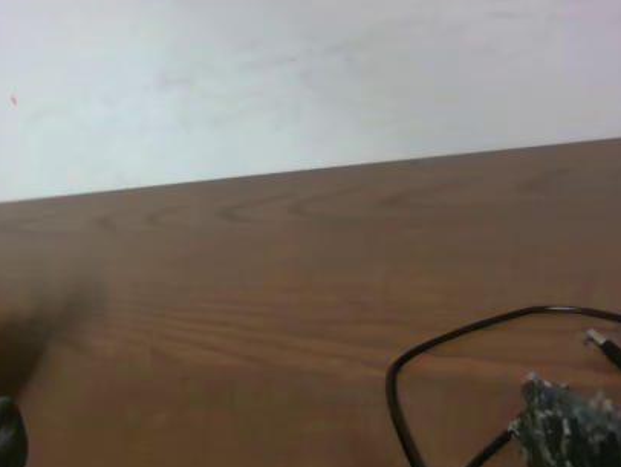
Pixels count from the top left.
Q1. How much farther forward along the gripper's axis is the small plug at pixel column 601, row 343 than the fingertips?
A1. 177 millimetres

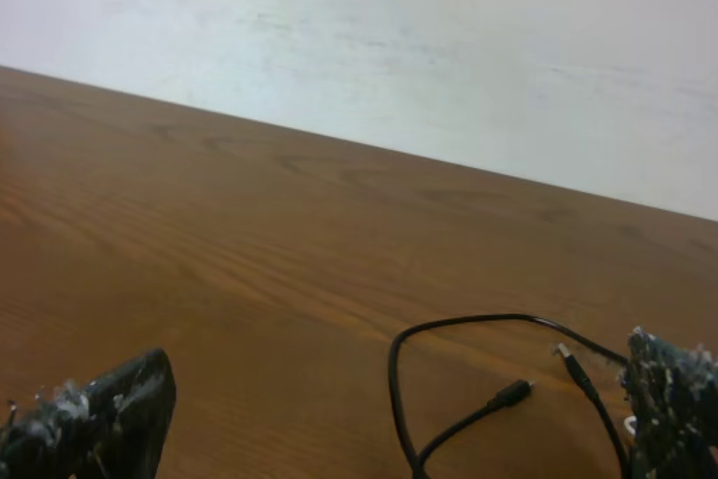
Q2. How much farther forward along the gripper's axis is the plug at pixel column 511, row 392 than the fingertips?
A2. 157 millimetres

